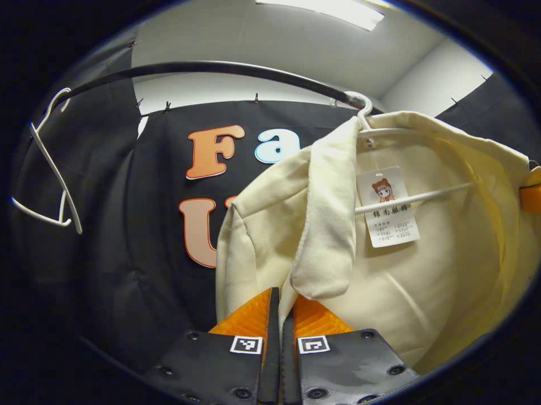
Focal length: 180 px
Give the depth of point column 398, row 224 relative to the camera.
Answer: Approx. 17.2 centimeters
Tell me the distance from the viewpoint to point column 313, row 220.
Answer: Approx. 12.4 centimeters
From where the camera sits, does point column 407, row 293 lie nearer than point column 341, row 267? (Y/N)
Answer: N
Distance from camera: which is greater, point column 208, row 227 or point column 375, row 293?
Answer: Point column 208, row 227
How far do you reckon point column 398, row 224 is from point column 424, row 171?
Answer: Approx. 9.3 centimeters
